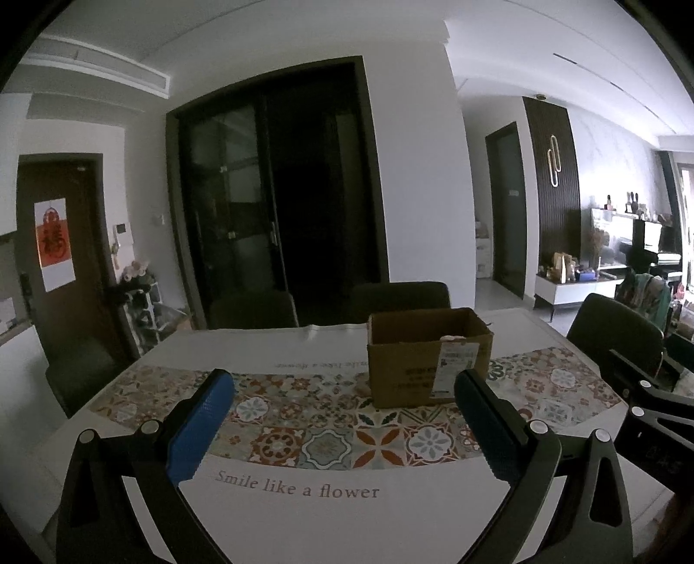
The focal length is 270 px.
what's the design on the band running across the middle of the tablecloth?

it's a patchwork of decorative tile-like squares with floral and geometric motifs.

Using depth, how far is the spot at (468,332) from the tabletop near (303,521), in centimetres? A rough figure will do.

50 centimetres

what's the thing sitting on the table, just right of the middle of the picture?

it's an open brown cardboard box.

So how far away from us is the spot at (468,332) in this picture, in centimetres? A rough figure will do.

56 centimetres

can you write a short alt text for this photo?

a dim dining room seen from a robot's viewpoint, with two dark gripper arms reaching over a table and chairs around it.

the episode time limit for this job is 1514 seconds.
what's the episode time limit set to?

it's set to 1514 seconds.

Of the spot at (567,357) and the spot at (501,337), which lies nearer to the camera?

The spot at (567,357)

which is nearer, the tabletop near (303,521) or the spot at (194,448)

The spot at (194,448)

